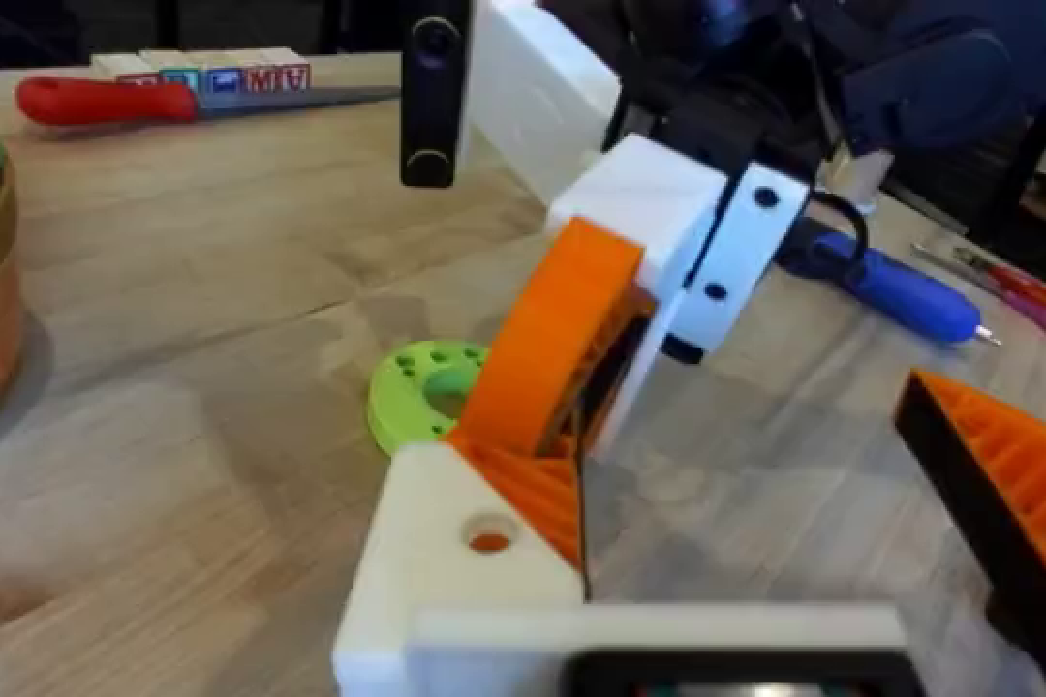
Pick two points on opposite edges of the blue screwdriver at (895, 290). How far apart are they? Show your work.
Actual span ≈ 20.9 cm
Edge pixels: (804, 246), (999, 341)
Span in pixels = √((999 − 804)² + (341 − 246)²) = 217 px
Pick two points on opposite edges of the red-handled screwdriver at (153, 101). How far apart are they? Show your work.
Actual span ≈ 26.3 cm
Edge pixels: (18, 101), (370, 101)
Span in pixels = 370 − 18 = 352 px
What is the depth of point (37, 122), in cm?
44.5
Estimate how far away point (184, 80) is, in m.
0.519
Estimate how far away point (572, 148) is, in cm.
25.5
